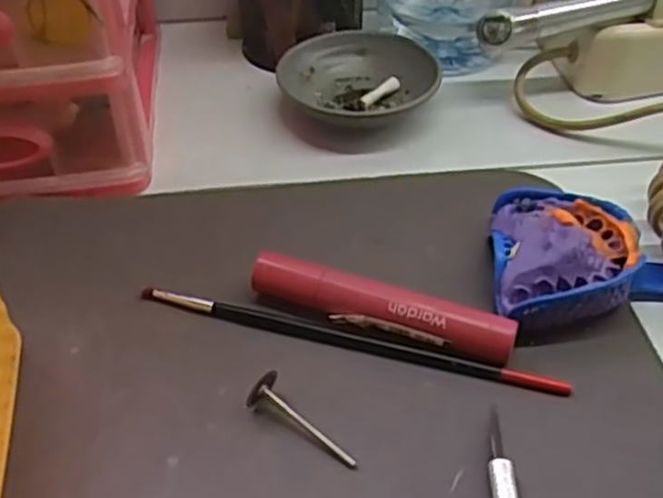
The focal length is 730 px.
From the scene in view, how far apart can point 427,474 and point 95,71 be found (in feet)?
0.73

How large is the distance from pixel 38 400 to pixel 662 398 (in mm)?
228

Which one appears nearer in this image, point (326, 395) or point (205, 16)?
point (326, 395)

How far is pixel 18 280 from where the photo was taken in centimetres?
31.0

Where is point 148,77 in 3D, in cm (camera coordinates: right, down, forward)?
(-11.2, -10.5, 44.6)

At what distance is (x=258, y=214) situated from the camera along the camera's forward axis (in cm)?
34.6

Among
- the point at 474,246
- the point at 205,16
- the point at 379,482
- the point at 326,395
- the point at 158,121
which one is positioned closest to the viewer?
the point at 379,482

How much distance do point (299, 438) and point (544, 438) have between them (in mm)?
85

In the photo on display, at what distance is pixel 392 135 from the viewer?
0.41 meters

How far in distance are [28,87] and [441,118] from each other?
21.5 centimetres

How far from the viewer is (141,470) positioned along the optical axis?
9.75 inches

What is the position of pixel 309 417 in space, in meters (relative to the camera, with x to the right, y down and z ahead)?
(-0.008, 0.060, 0.260)

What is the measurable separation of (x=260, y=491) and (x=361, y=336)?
0.07m

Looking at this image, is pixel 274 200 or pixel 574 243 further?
pixel 274 200

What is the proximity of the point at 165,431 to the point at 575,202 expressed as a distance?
19.6cm

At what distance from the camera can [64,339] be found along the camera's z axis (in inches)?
11.37

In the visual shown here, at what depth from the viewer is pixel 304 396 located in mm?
266

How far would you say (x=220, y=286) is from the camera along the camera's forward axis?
31.0 centimetres

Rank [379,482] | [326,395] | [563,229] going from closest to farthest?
[379,482] < [326,395] < [563,229]

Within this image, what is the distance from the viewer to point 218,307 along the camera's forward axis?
29.7cm

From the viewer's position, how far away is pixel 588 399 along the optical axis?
265mm

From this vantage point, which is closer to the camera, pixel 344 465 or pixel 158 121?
pixel 344 465

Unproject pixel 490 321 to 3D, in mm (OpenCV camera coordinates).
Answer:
(59, 27, 272)
